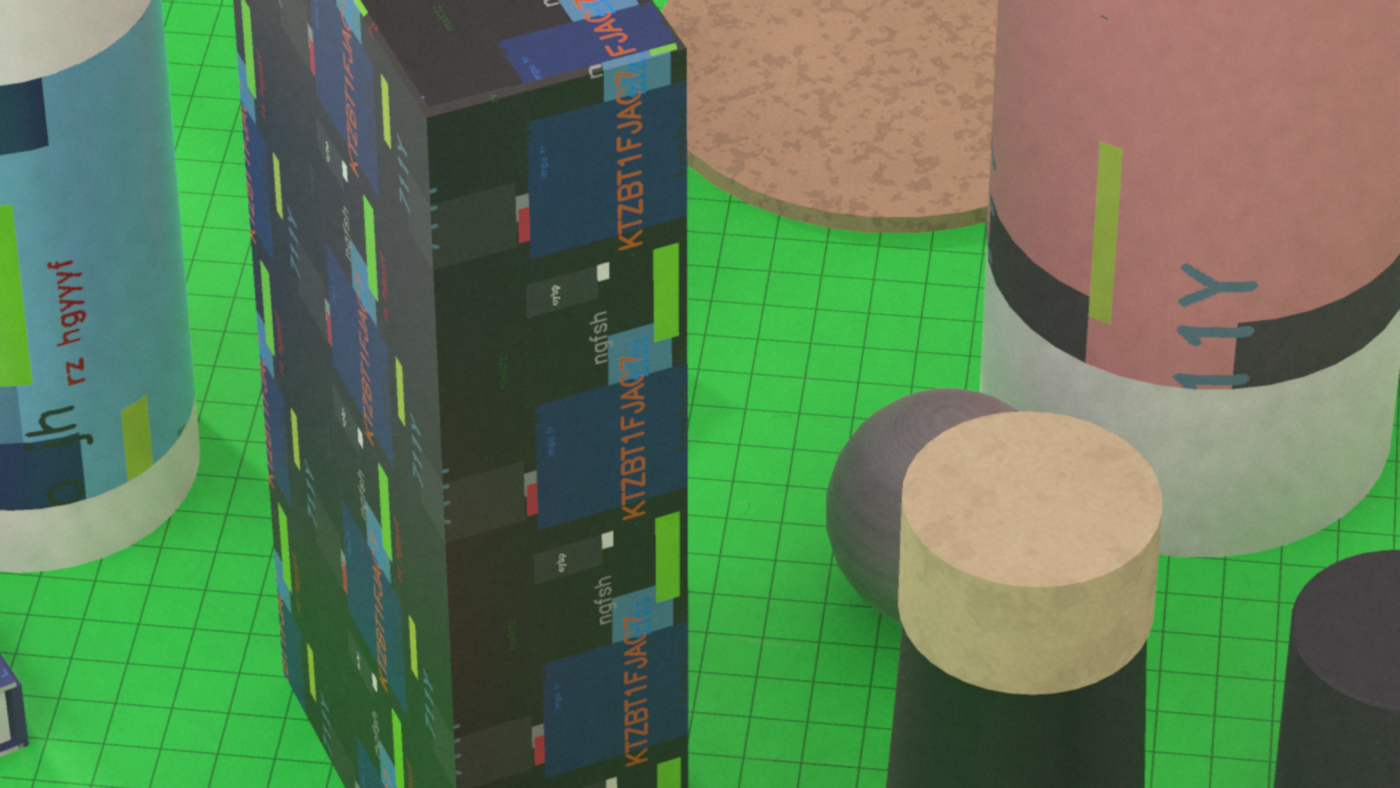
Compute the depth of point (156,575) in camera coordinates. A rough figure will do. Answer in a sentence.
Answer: Along the camera's viewing axis, point (156,575) is 923 mm out.
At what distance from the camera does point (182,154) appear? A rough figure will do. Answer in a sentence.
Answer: The estimated depth of point (182,154) from the camera is 1013 mm.
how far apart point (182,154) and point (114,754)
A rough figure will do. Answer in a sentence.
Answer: The 3D distance between point (182,154) and point (114,754) comes to 165 mm.
